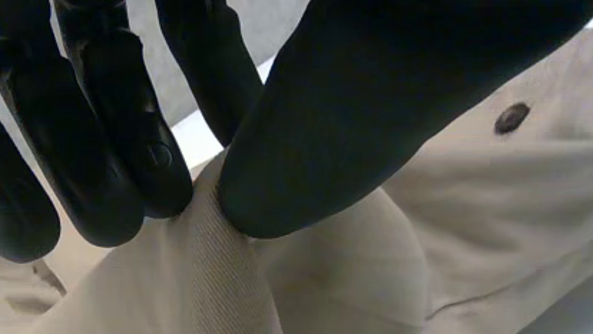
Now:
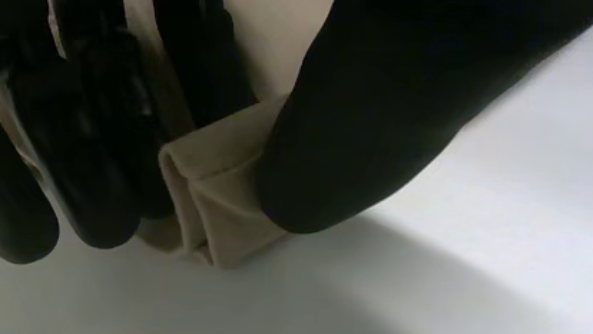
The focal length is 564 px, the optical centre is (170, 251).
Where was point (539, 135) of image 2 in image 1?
out of view
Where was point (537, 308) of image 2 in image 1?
out of view
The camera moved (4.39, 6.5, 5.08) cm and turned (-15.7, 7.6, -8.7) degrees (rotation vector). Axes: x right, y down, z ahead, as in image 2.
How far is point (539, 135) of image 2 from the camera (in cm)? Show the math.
Match in image 1: out of view, so can't triangulate
Depth ≈ 13.2 cm
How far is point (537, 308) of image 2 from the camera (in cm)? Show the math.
Match in image 1: out of view, so can't triangulate
Depth ≈ 10.5 cm
